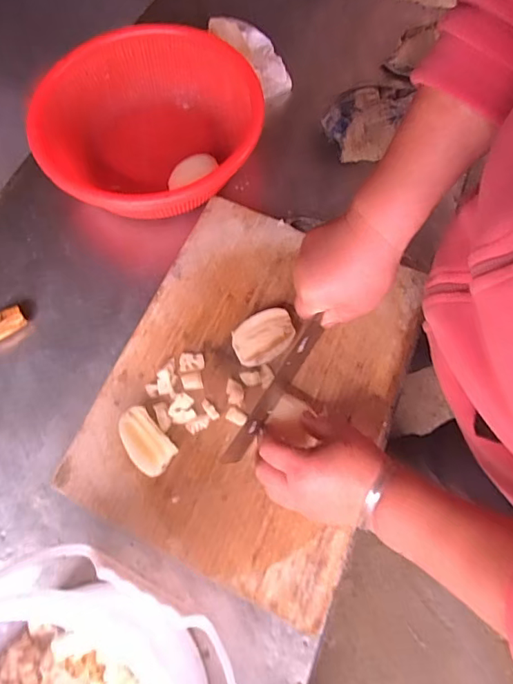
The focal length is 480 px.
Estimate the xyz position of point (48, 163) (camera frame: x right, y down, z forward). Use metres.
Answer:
(-0.286, -0.245, 0.611)

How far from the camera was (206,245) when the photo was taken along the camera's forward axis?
612mm

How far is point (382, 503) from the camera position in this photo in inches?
17.53

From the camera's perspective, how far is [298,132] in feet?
2.295

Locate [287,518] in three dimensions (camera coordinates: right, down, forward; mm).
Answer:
(28, 170, 536)

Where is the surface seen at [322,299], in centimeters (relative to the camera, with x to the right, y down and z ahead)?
(5.5, -4.0, 42.0)

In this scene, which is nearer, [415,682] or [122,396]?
[122,396]

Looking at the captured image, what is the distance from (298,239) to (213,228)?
11.1 cm

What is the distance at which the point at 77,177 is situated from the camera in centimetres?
61.7

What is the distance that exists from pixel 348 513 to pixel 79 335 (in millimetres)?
366

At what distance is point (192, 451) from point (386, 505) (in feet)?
0.688

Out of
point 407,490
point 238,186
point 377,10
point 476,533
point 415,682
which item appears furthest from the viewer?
point 415,682

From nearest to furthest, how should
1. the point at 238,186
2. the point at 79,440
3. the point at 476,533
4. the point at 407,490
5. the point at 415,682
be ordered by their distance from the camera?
the point at 476,533
the point at 407,490
the point at 79,440
the point at 238,186
the point at 415,682

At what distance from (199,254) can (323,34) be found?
460 mm

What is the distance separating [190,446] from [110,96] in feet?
1.631

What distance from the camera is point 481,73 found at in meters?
0.322

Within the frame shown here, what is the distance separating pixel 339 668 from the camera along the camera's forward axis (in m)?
1.126

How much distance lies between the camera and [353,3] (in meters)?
0.765

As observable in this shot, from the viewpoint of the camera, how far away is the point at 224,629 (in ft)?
1.733

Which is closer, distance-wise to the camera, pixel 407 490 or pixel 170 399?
pixel 407 490

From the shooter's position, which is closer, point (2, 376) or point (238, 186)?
point (2, 376)

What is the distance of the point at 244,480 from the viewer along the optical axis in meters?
0.546

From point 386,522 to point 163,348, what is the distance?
0.950 feet
